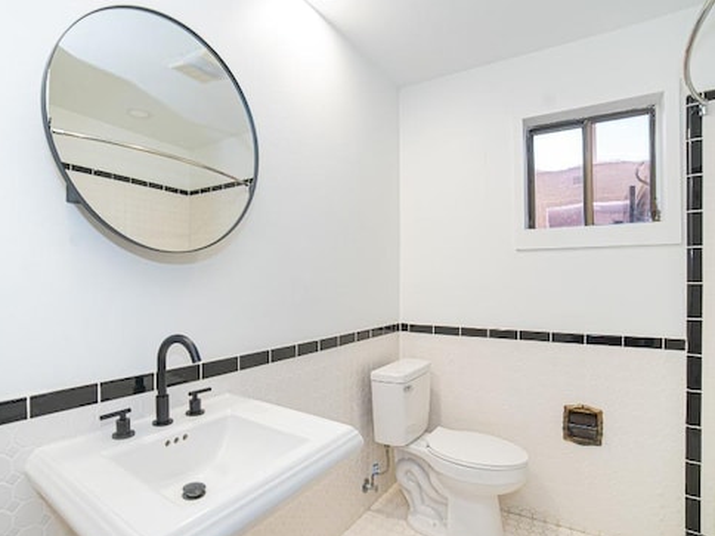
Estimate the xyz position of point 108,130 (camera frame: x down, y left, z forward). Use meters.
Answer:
(-0.36, 0.66, 1.04)

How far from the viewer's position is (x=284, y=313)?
1.58m

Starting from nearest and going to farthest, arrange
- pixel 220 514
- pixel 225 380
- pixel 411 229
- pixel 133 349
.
pixel 220 514 < pixel 133 349 < pixel 225 380 < pixel 411 229

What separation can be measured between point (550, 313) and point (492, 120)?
1.08 m

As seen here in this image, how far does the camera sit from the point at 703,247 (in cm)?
186

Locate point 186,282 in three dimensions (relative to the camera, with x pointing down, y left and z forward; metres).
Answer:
(0.05, 0.53, 1.22)

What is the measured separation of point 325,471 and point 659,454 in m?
1.77

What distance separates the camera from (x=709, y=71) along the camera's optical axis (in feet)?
6.17

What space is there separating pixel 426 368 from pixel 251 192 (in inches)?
53.5

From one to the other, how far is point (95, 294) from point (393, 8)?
169 cm

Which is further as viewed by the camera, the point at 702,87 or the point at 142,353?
the point at 702,87

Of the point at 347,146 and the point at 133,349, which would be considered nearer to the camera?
the point at 133,349

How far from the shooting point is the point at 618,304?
203 centimetres

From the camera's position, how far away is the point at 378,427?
6.69 ft

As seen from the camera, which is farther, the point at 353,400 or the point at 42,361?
the point at 353,400

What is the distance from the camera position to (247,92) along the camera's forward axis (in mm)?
1463

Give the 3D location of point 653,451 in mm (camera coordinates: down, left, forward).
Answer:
(829, -1325, 1936)

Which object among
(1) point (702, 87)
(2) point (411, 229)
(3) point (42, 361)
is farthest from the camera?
(2) point (411, 229)

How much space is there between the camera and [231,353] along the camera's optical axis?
1.35 meters

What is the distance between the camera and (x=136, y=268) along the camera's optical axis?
3.56ft

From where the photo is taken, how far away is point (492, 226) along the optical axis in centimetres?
229

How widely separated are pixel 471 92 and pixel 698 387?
1.78m

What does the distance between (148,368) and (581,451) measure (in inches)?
80.1
